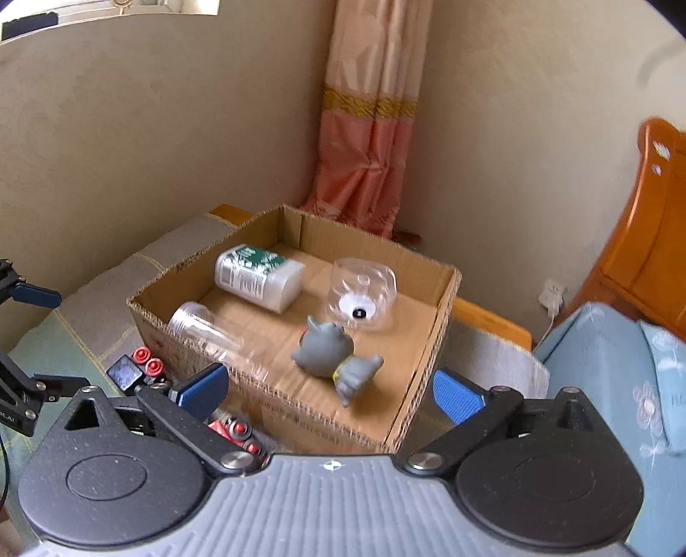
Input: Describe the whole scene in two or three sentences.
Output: An open cardboard box sits on a cloth-covered table in the corner of a room, holding a grey toy figure, a white bottle with a green label and clear plastic containers. Red-and-black items lie beside the box, and black gripper arms with blue pads reach in from the bottom and left. A pink curtain hangs behind, and a wooden bed with blue bedding is on the right.
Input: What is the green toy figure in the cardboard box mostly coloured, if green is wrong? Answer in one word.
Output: Grey
Input: What's the spatial distance between the pink curtain near (365, 142) and pixel (299, 213)? In mm, please.
Output: approx 426 millimeters
Input: What's the depth of pixel (88, 293) in this frame? In mm, please.
Output: It's 338 millimeters away.
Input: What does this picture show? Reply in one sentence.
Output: It shows a robot gripper in front of an open cardboard box of containers and a grey toy, set on a table in a room with a bed.
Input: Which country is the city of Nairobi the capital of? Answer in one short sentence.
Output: Nairobi is the capital of Kenya.
Input: How far into the scene is the pink curtain near (365, 142), counting from the camera? In mm, please.
Output: About 719 millimeters.
Input: For pixel (307, 121) and pixel (494, 251), which is farther from the camera?
Output: I'd go with pixel (494, 251).
